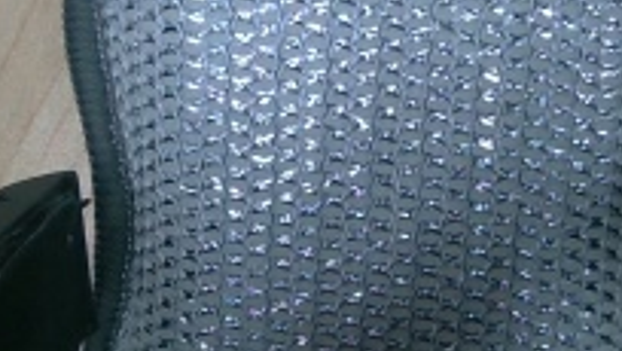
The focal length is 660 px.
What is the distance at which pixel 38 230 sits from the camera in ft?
0.24

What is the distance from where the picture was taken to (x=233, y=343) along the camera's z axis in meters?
0.08

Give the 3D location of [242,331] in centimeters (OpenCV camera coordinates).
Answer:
(-0.8, 1.8, 7.8)

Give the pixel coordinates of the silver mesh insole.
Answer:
(388,126)

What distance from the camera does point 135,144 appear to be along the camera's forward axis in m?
0.08

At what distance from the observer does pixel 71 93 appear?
114 mm

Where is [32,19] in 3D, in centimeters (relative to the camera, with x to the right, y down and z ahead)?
(-4.8, -2.7, 11.3)

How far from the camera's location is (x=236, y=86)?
74 millimetres

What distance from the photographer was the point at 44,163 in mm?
116

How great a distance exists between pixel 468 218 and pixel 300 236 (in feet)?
0.06

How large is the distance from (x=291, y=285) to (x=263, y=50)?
2.7 centimetres

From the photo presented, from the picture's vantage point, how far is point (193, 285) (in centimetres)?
7.8

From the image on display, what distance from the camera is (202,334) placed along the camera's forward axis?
79 millimetres
